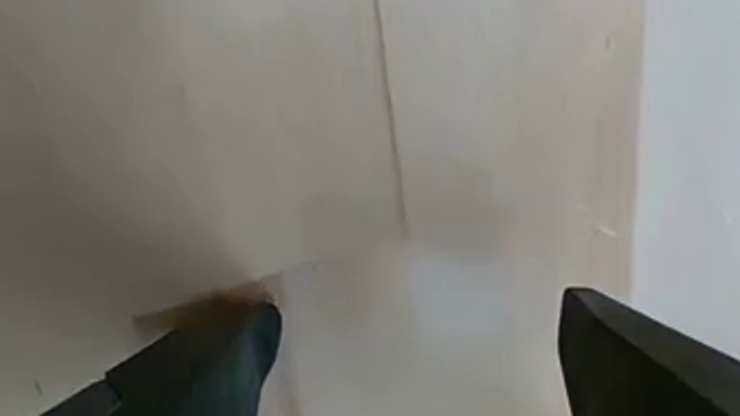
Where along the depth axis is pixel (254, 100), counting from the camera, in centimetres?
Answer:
Seen from the camera, pixel (254, 100) lies at a depth of 9.1 centimetres.
